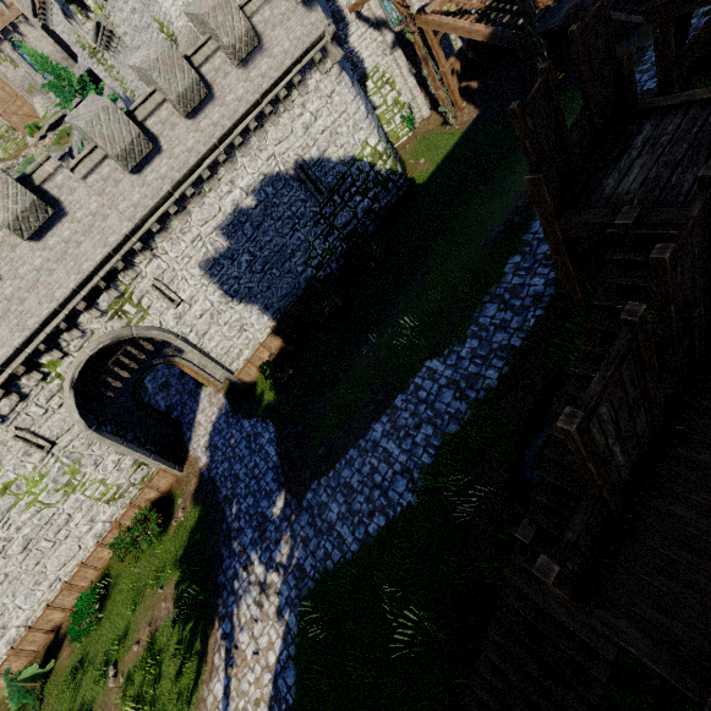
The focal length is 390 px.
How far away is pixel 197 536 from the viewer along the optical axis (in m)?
15.6

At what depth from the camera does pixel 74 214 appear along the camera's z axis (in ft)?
43.9

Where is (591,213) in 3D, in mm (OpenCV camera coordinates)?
(4086, -2465, 6737)

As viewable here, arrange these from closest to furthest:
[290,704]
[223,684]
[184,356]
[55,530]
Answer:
[290,704] → [223,684] → [55,530] → [184,356]

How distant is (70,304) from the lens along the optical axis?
14.1 meters

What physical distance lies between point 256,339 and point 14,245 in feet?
31.4

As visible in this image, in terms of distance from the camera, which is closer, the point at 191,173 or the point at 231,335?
the point at 191,173

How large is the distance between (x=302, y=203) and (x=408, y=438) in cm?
1288

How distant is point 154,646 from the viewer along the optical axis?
518 inches

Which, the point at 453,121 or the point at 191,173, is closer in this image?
the point at 191,173

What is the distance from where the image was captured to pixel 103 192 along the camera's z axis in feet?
45.0

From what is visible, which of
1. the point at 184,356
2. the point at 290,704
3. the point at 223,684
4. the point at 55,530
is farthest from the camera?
the point at 184,356

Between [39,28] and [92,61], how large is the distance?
16.7 metres

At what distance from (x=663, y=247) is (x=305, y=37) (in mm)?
18898

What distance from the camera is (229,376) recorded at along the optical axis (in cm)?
1871

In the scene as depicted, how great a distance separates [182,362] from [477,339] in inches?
585

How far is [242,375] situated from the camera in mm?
19213

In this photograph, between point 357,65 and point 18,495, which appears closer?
point 18,495

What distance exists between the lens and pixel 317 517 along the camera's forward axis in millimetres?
12664

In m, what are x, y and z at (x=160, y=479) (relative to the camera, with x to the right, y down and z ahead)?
(-8.99, 5.68, 18.21)

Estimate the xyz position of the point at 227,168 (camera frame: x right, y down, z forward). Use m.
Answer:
(-5.43, -7.92, 16.25)

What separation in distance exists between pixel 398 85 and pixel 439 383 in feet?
73.7

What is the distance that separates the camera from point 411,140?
25.8m
